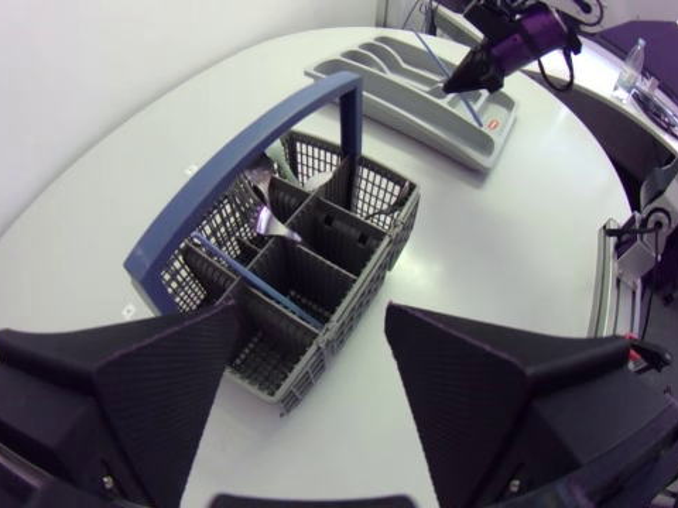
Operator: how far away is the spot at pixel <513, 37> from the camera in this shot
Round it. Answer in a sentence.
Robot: The estimated depth of the spot at pixel <513, 37> from the camera is 27 centimeters.
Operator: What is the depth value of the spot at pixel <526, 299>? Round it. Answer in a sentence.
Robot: The spot at pixel <526, 299> appears at a camera distance of 35 centimeters.
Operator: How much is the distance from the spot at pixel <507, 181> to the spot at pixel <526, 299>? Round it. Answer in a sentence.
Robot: The spot at pixel <507, 181> and the spot at pixel <526, 299> sit about 21 centimeters from each other.
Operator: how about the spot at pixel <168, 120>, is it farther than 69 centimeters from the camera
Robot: No.
